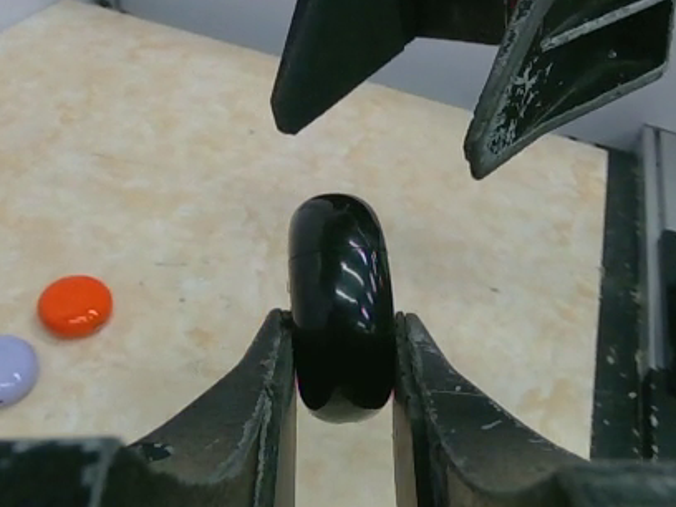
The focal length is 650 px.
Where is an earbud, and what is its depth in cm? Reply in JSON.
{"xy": [340, 267], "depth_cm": 12.3}
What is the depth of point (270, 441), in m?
0.094
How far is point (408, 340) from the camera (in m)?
0.132
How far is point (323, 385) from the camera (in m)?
0.125
